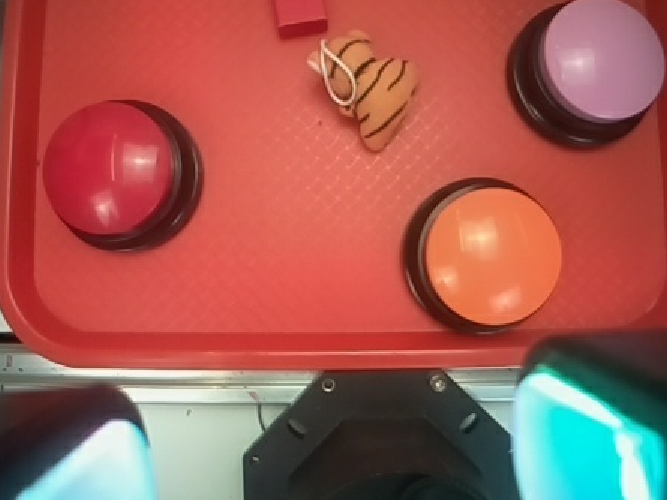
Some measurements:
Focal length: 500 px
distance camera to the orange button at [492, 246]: 25.2 centimetres
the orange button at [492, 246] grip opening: 7.1 centimetres
